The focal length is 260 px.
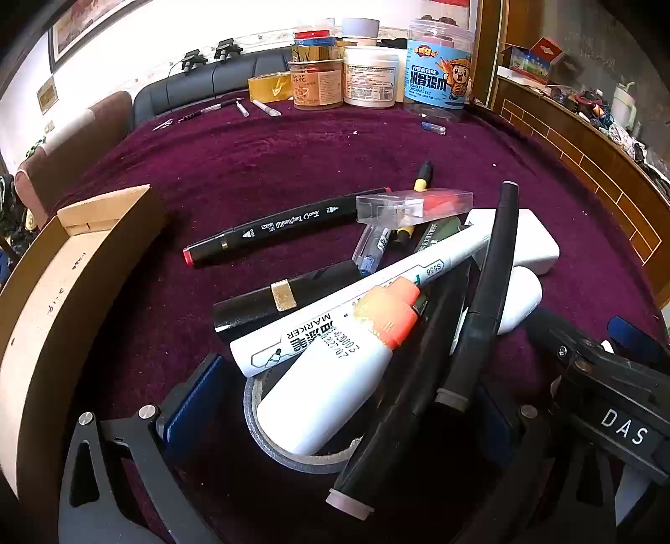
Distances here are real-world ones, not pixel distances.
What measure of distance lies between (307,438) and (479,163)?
29.3cm

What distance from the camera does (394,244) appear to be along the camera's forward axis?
15.0cm

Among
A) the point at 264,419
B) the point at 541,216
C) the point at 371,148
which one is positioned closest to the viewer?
the point at 264,419

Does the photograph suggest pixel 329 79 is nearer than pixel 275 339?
No

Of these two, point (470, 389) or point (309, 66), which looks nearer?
point (470, 389)

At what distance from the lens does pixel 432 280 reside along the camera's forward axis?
0.114 metres

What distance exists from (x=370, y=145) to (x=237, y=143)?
0.156m

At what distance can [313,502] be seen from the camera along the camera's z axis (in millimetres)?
74

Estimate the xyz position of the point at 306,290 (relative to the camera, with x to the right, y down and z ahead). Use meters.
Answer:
(-0.014, 0.004, 0.116)

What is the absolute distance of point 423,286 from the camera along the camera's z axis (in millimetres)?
113

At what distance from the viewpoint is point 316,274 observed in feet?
0.399

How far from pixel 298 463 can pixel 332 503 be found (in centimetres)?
1.9

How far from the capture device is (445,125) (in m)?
0.292

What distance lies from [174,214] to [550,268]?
30.4 cm

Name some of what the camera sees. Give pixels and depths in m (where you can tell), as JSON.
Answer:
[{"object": "white adapter", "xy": [532, 239], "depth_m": 0.124}, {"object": "white glue bottle", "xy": [331, 377], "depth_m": 0.073}, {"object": "white marker", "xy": [360, 293]}, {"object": "clear plastic case", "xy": [415, 205]}, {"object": "purple desk", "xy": [260, 168], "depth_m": 0.214}, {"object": "cardboard box", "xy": [63, 301]}]

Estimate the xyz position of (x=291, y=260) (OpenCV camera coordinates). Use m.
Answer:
(-0.026, -0.012, 0.147)

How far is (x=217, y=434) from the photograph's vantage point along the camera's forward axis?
91 mm

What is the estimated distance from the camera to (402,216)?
0.478 feet
